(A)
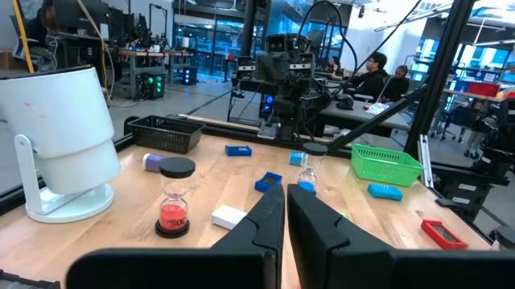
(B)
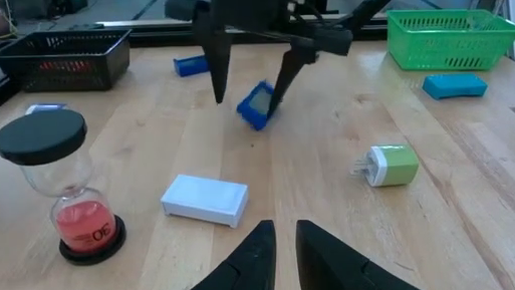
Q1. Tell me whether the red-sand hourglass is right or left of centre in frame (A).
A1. left

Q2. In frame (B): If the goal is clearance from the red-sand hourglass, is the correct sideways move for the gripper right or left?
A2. right

